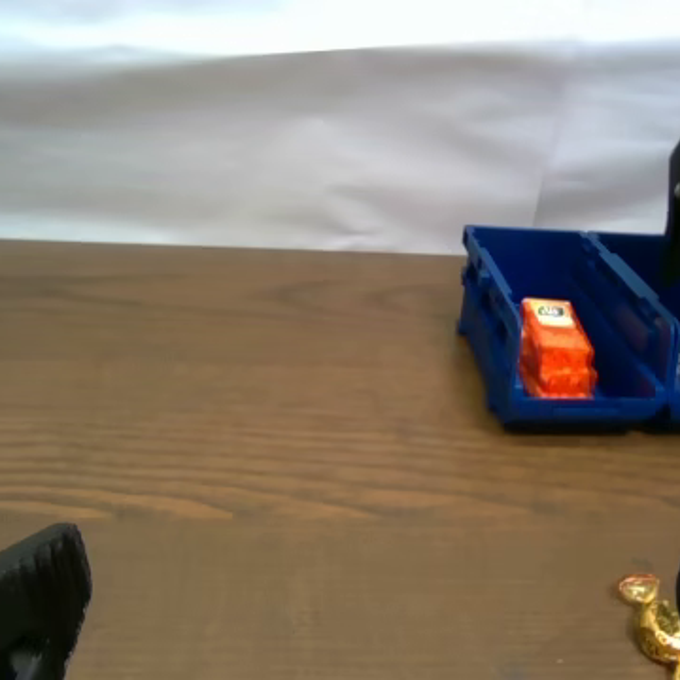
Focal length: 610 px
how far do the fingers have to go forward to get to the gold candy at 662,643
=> 0.117 m
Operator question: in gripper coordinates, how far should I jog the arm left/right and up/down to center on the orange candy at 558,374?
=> right: 0.106 m and down: 0.127 m
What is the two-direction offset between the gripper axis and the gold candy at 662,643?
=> right: 0.121 m and down: 0.163 m
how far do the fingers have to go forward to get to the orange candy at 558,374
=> 0.290 m
